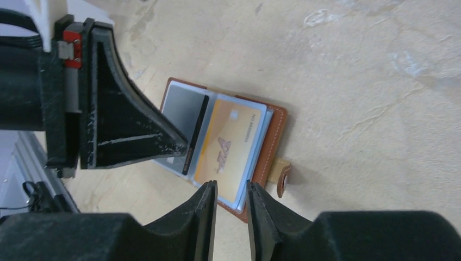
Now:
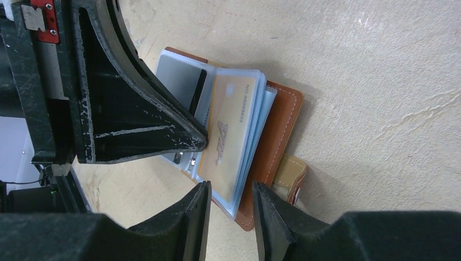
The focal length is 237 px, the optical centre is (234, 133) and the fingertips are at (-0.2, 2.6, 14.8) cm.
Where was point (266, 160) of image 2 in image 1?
[259, 163]
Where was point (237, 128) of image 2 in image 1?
[241, 145]
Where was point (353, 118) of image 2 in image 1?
[322, 127]
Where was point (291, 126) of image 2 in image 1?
[279, 135]
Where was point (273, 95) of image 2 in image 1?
[270, 115]
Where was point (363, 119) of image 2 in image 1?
[329, 127]
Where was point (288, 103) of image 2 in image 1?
[276, 116]
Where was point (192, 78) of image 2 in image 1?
[197, 102]
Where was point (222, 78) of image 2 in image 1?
[224, 102]
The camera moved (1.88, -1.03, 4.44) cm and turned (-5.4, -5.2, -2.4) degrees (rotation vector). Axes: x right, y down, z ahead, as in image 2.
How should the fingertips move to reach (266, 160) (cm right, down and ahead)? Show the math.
In image 1: (259, 163)
Lens distortion: small
With the camera's turn undone = (259, 163) rotated by (5.4, 5.2, 2.4) degrees = (280, 142)
Shift in y = 142 - 160 = -18 px
Pixels from centre = 142 - 133 = 9 px
Depth = (focal length * move down - pixels from centre * move ahead) / shift = (237 * (-1.03) - 9 * 4.44) / (-18) = (-244.11 - 39.96) / (-18) = -284.07 / (-18) = 15.8 cm
Right of the camera = (x - centre x) * depth / focal length = (266 - 234) * 15.8 / 237 = 2.1 cm
Down from the camera = (y - centre y) * depth / focal length = (160 - 133) * 15.8 / 237 = 1.8 cm
Offset = (right, down, depth) - fingertips = (2.1, 1.8, 15.8) - (-0.2, 2.6, 14.8) = (2.3, -0.8, 1.0) cm
Between the fingers? maybe
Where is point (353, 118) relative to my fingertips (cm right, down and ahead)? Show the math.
In image 1: (322, 127)
Lens distortion: small
With the camera's turn undone = (322, 127) rotated by (5.4, 5.2, 2.4) degrees = (349, 108)
Shift in y = 108 - 118 = -10 px
Pixels from centre = 108 - 133 = -25 px
Depth = (focal length * move down - pixels from centre * move ahead) / shift = (237 * (-1.03) - (-25) * 4.44) / (-10) = (-244.11 - (-111)) / (-10) = -133.11 / (-10) = 13.3 cm
Right of the camera = (x - centre x) * depth / focal length = (353 - 234) * 13.3 / 237 = 6.7 cm
Down from the camera = (y - centre y) * depth / focal length = (118 - 133) * 13.3 / 237 = -0.8 cm
Offset = (right, down, depth) - fingertips = (6.7, -0.8, 13.3) - (-0.2, 2.6, 14.8) = (6.9, -3.4, -1.5) cm
Between the fingers? no
